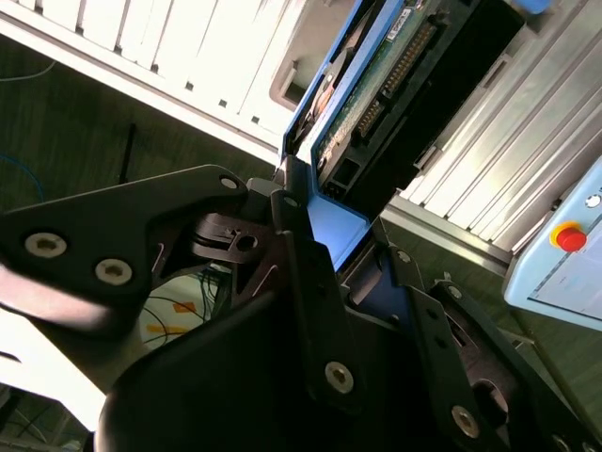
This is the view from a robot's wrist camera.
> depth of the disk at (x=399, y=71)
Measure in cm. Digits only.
11
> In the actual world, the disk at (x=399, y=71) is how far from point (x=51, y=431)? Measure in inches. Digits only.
102
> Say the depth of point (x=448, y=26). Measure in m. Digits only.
0.10
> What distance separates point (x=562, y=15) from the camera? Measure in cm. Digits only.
37
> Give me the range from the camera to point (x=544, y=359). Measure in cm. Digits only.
155
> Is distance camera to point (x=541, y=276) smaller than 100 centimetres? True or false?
True.
